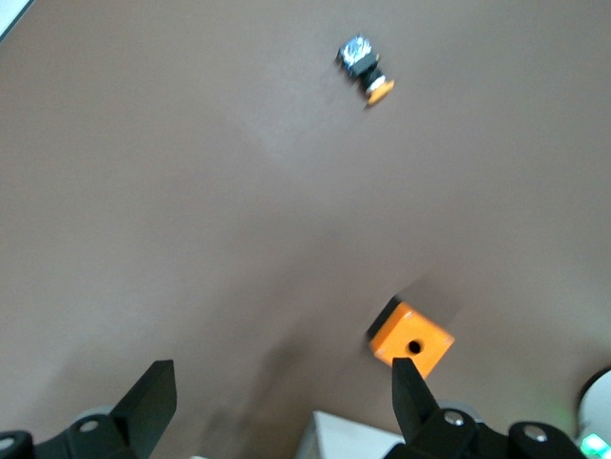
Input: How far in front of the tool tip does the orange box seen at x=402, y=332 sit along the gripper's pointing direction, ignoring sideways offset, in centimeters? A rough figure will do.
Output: 30 cm
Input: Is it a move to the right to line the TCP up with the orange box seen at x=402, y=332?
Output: yes
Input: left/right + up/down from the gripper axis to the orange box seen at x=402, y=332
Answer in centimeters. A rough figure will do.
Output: right by 14 cm; down by 11 cm
